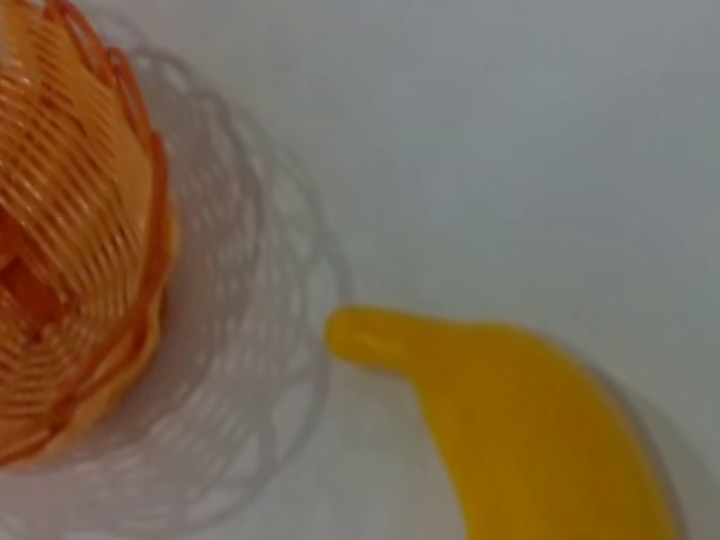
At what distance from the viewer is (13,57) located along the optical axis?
30.7 centimetres

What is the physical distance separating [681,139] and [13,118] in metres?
0.18

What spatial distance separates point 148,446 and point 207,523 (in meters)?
0.03

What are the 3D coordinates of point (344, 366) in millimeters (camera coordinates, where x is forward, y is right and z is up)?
(252, -4, -23)

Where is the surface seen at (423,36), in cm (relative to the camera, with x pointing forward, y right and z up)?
(28.6, 1.7, 6.1)

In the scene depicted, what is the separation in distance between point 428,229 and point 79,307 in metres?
0.09

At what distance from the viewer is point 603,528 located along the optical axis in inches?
7.55

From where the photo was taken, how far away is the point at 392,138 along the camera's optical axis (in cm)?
27.6

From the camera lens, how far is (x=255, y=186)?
0.932 feet

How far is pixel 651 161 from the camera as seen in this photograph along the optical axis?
0.815 ft

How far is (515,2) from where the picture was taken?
0.920 feet

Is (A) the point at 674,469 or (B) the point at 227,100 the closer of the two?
(A) the point at 674,469

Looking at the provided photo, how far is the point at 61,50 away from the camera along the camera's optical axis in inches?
11.30

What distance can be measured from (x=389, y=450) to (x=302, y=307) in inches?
1.73

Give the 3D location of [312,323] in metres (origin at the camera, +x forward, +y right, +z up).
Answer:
(0.260, -0.011, -0.013)

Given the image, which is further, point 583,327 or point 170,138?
point 170,138

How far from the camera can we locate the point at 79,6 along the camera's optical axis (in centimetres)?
33.9

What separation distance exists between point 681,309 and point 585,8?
0.278ft

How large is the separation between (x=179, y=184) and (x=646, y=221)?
12.4cm

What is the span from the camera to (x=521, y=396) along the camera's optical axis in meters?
0.21
